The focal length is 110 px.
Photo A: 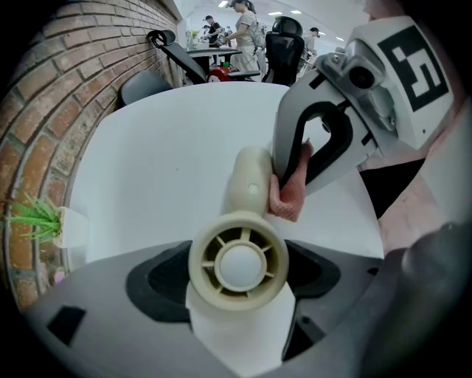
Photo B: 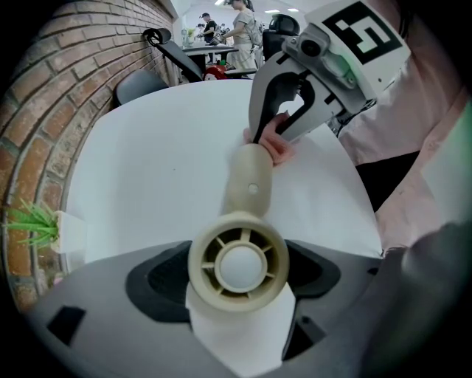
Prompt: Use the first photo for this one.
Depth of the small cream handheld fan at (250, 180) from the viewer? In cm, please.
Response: 9.3

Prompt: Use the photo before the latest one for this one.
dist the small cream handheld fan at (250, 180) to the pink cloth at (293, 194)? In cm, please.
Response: 4.0

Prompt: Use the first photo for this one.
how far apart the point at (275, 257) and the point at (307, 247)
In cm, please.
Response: 2.7

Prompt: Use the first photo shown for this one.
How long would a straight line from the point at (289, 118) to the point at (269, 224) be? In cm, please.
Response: 8.8

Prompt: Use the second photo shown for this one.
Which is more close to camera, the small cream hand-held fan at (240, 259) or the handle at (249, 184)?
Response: small cream hand-held fan

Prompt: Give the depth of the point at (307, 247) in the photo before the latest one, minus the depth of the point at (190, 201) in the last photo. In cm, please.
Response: -4.3

